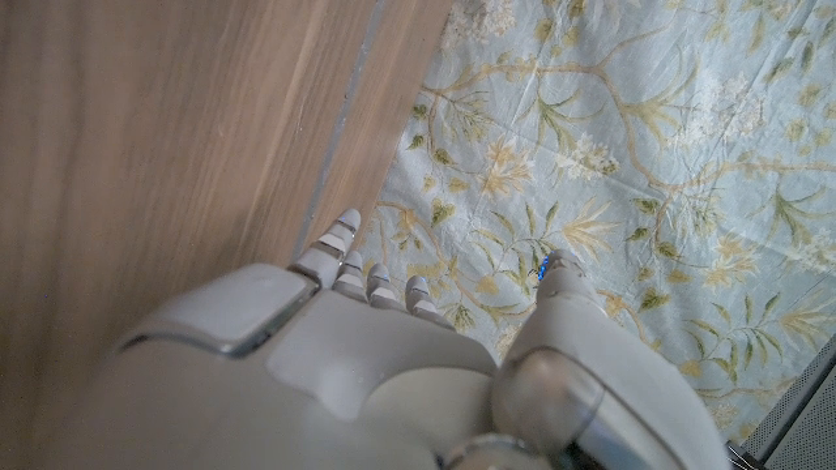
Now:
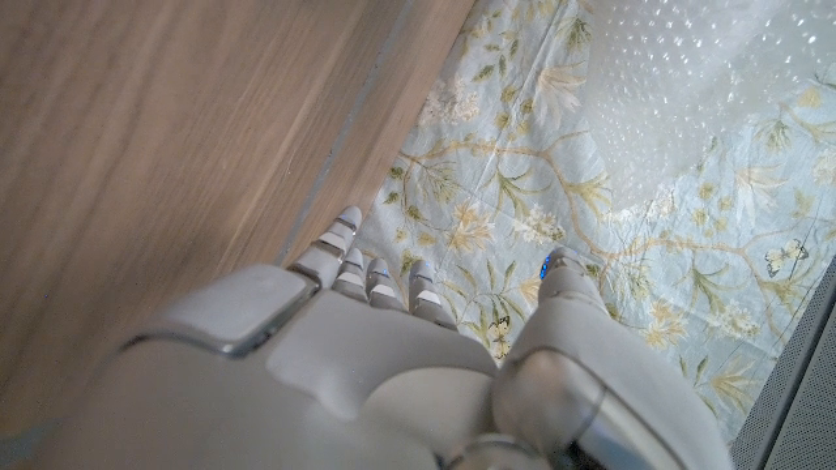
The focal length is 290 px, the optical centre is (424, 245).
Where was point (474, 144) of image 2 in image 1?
[510, 65]
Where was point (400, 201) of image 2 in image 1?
[426, 145]
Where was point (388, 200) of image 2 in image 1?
[413, 144]
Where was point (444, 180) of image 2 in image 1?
[475, 115]
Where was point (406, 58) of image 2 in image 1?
out of view
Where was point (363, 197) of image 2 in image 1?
[386, 145]
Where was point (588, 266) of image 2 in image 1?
[646, 202]
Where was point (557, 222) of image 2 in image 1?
[609, 153]
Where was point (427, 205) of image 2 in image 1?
[457, 146]
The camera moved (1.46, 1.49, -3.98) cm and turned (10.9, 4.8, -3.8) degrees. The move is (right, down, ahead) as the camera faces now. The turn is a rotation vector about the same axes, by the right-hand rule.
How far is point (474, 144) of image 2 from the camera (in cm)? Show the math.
Match in image 1: (510, 65)
Lens distortion: small, but non-square pixels can throw off triangulation
Estimated depth ~ 58.8 cm
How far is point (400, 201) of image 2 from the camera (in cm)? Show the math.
Match in image 1: (426, 145)
Lens distortion: small
With the camera's turn undone = (426, 145) rotated by (-10.9, -4.8, 3.8) degrees = (407, 203)
Parallax in x = 407 - 400 = 7 px, too small to triangulate
Estimated depth ~ 59.8 cm
